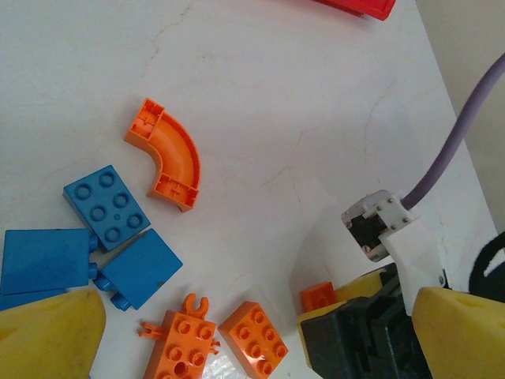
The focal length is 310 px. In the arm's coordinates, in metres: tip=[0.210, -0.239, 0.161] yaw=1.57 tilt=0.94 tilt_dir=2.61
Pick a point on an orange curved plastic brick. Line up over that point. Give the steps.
Orange curved plastic brick: pixel (155, 132)
Spot straight below the gripper: (148, 298)
Offset right in the image ≈ -0.002 m
Offset up in the image ≈ 0.117 m
Image right, in the arm's axes = (cos(yaw), sin(yaw)) = (cos(1.57), sin(1.57)) = (0.001, 1.000)
Image up, in the arm's axes = (-sin(yaw), cos(yaw)) = (-1.000, 0.001)
Move = offset right × image right + offset up × image up = -0.002 × (0.001, 1.000) + 0.117 × (-1.000, 0.001) = (-0.117, -0.002) m
Target = tip + move = (0.210, -0.239) + (-0.117, -0.002) = (0.093, -0.241) m
Distance to move = √((-0.117)² + (-0.002)²) = 0.117 m
Lined up before the move (within 0.02 m)? 0.117 ≥ 0.02, so no
